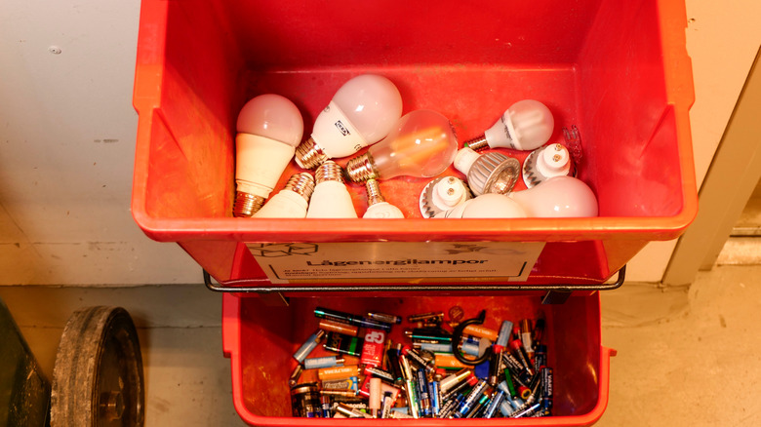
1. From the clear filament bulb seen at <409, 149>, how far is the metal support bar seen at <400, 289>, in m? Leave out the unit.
0.14
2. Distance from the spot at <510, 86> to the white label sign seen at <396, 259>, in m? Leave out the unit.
0.25
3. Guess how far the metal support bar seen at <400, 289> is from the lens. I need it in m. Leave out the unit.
0.72
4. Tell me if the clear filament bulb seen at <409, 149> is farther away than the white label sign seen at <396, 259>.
Yes
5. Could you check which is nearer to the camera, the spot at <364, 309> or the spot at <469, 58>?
spot at <469, 58>
